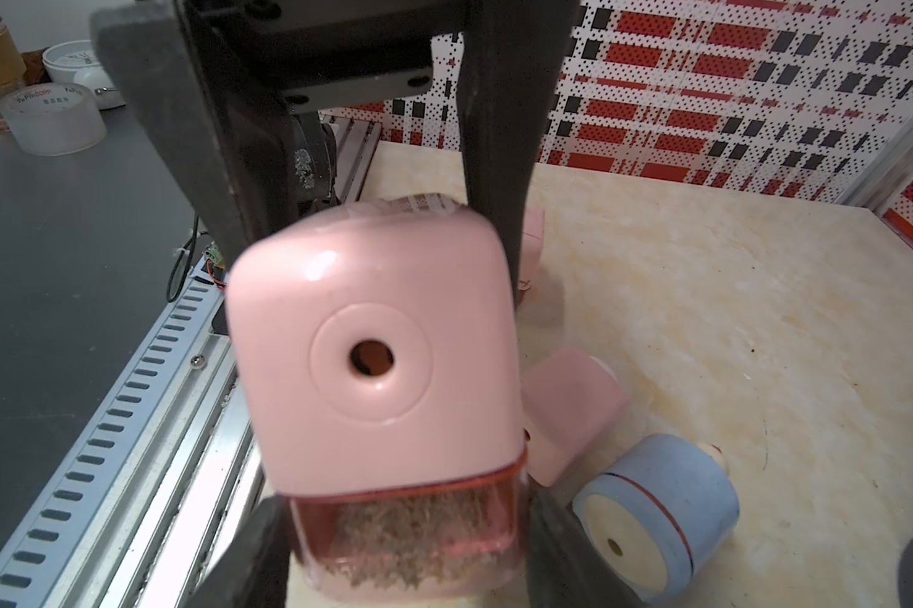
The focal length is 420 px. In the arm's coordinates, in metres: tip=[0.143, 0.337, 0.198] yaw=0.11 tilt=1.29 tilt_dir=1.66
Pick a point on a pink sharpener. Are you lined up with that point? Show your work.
Pink sharpener: at (371, 302)
Spot straight below the gripper: (405, 529)
Error right in the image ≈ -0.011 m
Error up in the image ≈ 0.019 m
Image right, in the arm's axes = (cos(yaw), sin(yaw)) = (cos(0.11), sin(0.11)) = (0.994, 0.110)
Image up, in the arm's axes = (-sin(yaw), cos(yaw)) = (-0.110, 0.994)
Move = error right * image right + error up * image up = -0.011 * (0.994, 0.110) + 0.019 * (-0.110, 0.994) = (-0.013, 0.018) m
Target = tip + move = (0.143, 0.337) + (-0.013, 0.018) = (0.130, 0.355) m
Distance to move = sqrt((-0.013)^2 + 0.018^2) = 0.022 m
Lined up (within 0.02 m)? 0.022 >= 0.02, so no
